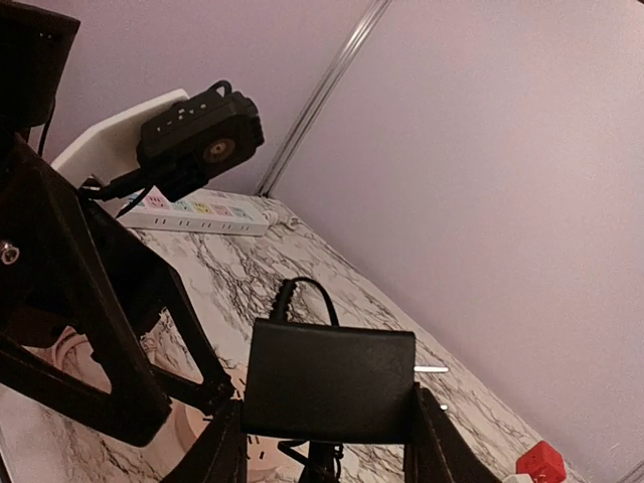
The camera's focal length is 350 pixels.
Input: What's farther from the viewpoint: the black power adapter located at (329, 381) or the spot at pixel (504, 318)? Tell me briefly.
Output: Looks like the spot at pixel (504, 318).
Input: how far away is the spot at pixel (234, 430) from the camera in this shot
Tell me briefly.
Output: Approximately 8.2 centimeters.
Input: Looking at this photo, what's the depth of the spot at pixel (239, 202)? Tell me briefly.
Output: Roughly 64.2 centimeters from the viewpoint.
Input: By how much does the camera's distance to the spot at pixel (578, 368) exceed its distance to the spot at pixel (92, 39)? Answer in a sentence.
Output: The spot at pixel (578, 368) is 13.2 centimeters farther back.
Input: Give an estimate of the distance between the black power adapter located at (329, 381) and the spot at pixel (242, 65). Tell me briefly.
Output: Estimated: 70.2 centimeters.
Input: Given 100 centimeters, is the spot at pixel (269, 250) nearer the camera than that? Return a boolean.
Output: true
